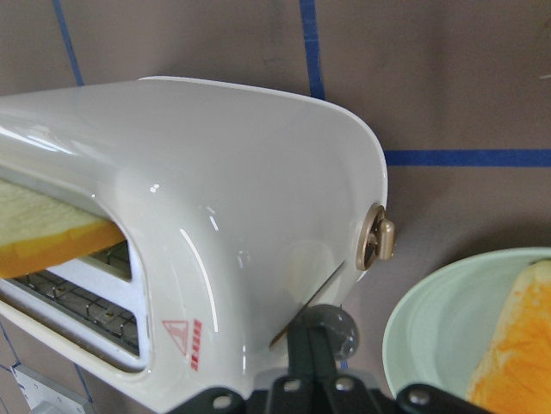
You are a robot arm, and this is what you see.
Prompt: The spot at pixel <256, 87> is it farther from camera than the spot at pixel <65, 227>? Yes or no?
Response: yes

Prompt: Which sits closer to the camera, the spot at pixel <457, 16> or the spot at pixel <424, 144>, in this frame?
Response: spot at pixel <457, 16>

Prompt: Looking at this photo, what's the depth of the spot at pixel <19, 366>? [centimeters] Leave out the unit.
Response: 78.3

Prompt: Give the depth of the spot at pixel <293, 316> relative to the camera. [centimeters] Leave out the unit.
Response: 15.7

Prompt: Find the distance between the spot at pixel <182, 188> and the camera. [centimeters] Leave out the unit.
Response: 13.2

